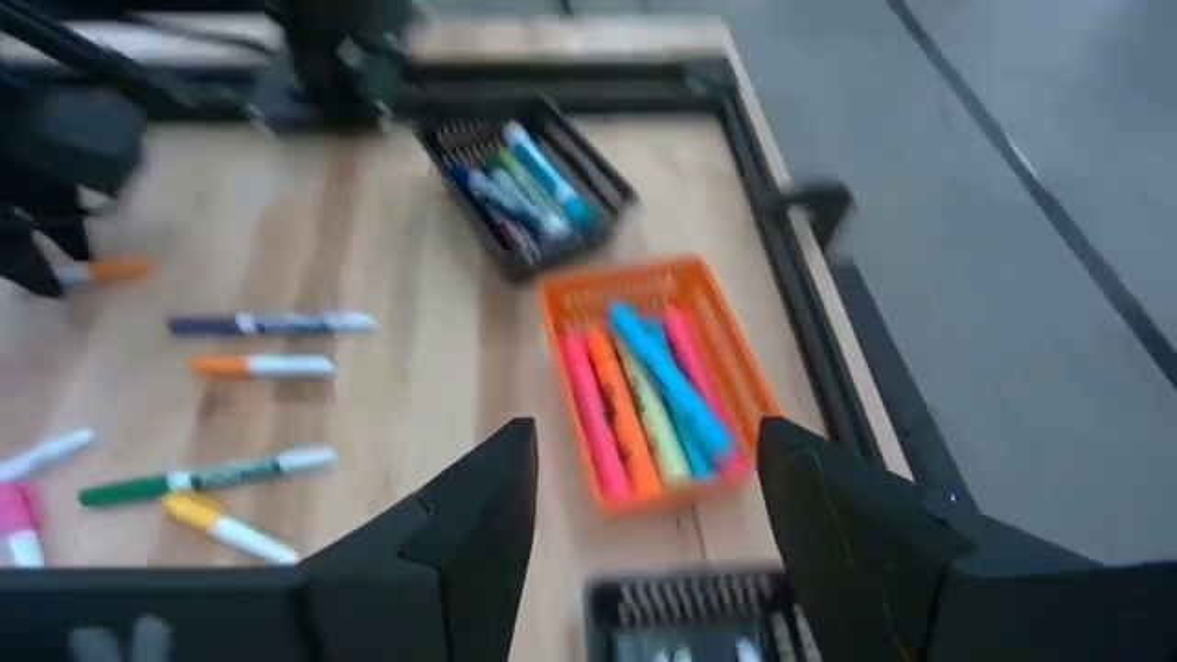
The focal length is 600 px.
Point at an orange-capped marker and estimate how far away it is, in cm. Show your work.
Location: (297, 366)
Endpoints: (192, 366), (333, 366)
Size in pixels = 333 − 192 = 141 px
Physical size ≈ 9.0 cm
Distance from the camera = focal length × physical size ÷ size in pixels = 600 × 9.0 ÷ 141 = 38.3 cm
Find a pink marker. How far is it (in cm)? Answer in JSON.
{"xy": [19, 506], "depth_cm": 32.6}
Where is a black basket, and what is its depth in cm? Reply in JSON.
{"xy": [460, 135], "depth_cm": 48.3}
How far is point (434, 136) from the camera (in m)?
0.471
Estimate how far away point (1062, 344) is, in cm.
150.9
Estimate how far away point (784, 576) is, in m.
0.286
